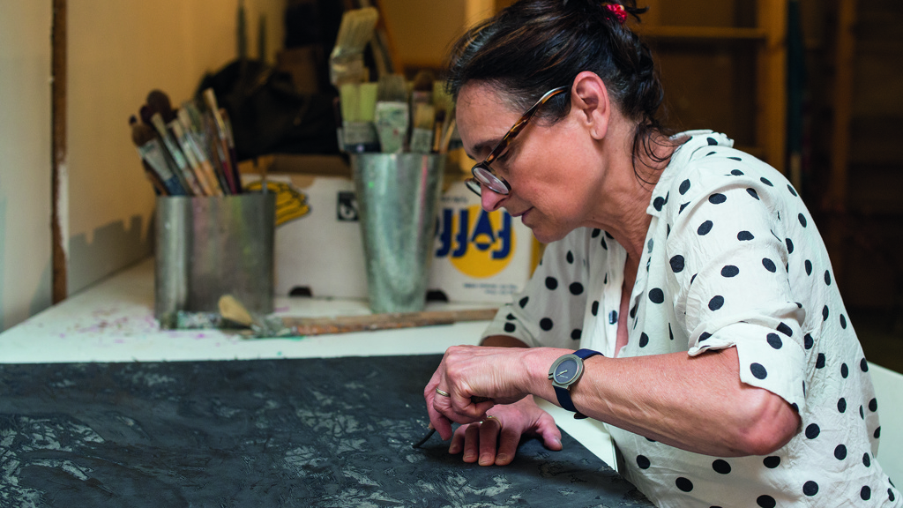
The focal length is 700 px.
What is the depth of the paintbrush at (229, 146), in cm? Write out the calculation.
Edge pixels: (223, 109), (239, 193)
Physical size parallel to the image plane ≈ 16.9 cm
Apparent size = √((239 - 223)² + (193 - 109)²) = 86 px
Distance = focal length · physical size / apparent size = 700 · 16.9 / 86 = 137.6 cm
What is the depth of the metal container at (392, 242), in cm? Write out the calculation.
Edge pixels: (397, 153), (397, 312)
Physical size parallel to the image plane ≈ 32.1 cm
Apparent size = 312 - 153 = 159 px
Distance = focal length · physical size / apparent size = 700 · 32.1 / 159 = 141.3 cm
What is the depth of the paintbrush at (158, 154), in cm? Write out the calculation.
Edge pixels: (133, 116), (174, 196)
Physical size parallel to the image plane ≈ 16.4 cm
Apparent size = √((174 - 133)² + (196 - 116)²) = 90 px
Distance = focal length · physical size / apparent size = 700 · 16.4 / 90 = 127.6 cm
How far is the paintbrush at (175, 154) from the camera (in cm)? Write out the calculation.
Edge pixels: (153, 114), (199, 195)
Physical size parallel to the image plane ≈ 17.2 cm
Apparent size = √((199 - 153)² + (195 - 114)²) = 93 px
Distance = focal length · physical size / apparent size = 700 · 17.2 / 93 = 129.5 cm
